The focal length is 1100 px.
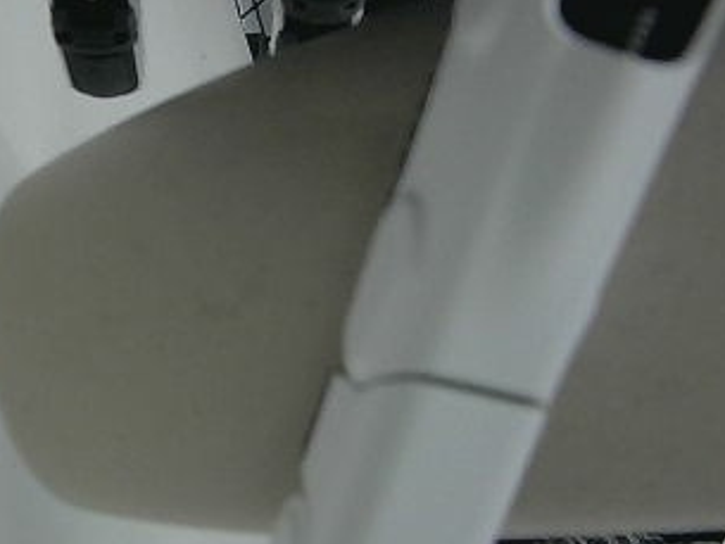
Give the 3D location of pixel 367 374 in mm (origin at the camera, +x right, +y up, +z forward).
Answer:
(0, -8, 90)

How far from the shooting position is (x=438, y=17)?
12.3 cm

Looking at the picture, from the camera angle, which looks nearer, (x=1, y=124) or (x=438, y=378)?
(x=438, y=378)

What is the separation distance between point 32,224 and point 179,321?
0.026 m

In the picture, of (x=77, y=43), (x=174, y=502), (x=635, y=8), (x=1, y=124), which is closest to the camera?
(x=635, y=8)

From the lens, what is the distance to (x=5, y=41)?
0.396 m

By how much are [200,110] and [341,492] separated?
5.3 centimetres

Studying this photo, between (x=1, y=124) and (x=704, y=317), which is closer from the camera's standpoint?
(x=704, y=317)

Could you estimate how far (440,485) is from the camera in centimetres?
8.9

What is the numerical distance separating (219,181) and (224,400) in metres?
0.024

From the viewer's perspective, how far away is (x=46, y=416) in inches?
5.10

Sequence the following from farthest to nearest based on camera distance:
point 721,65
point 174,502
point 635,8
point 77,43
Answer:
1. point 77,43
2. point 174,502
3. point 721,65
4. point 635,8

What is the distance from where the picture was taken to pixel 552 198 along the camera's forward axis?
8.1 cm

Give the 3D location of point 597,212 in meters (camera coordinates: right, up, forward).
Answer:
(0.017, 0.004, 0.082)

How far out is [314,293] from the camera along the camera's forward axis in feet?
0.371

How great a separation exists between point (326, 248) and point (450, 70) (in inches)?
1.33

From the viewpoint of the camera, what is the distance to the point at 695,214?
0.340ft

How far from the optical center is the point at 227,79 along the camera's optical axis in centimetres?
13.1

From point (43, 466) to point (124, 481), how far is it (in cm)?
1.2

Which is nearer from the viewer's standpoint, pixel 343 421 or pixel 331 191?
pixel 343 421

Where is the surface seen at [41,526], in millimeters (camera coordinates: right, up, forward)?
(-121, -97, 411)

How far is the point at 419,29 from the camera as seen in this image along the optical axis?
122 millimetres
